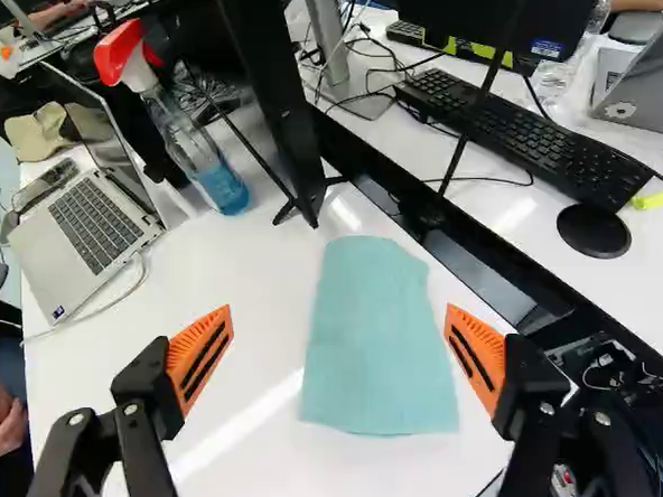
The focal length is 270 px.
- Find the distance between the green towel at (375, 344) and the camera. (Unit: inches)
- 12.6 inches
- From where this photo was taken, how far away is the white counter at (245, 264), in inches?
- 17.0 inches
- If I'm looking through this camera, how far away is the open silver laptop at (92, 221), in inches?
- 20.5 inches
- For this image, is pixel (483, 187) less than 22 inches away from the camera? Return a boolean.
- true
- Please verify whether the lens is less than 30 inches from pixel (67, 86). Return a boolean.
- true
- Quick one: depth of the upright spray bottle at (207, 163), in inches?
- 15.9 inches
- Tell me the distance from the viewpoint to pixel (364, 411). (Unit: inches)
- 11.3 inches
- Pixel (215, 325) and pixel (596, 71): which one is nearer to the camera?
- pixel (215, 325)
